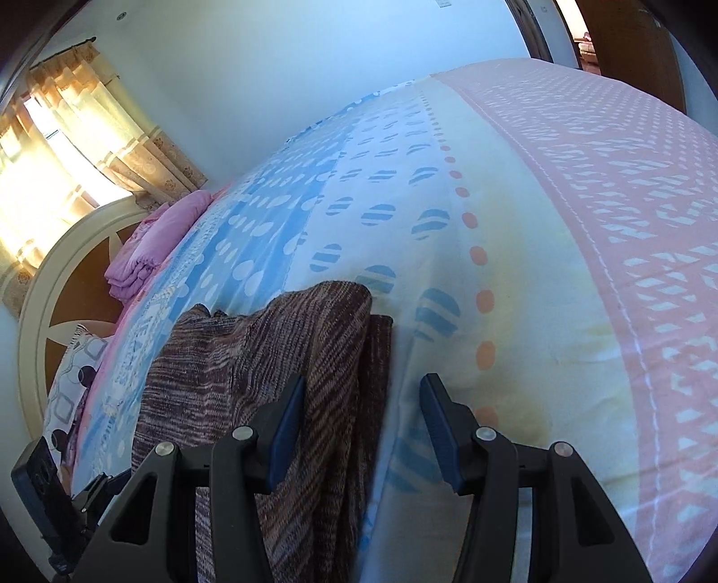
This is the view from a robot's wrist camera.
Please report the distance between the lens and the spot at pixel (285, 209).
35.5 centimetres or so.

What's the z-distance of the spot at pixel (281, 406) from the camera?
9.3 centimetres from the camera.

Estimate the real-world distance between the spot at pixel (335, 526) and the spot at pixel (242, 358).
roughly 10.1 centimetres

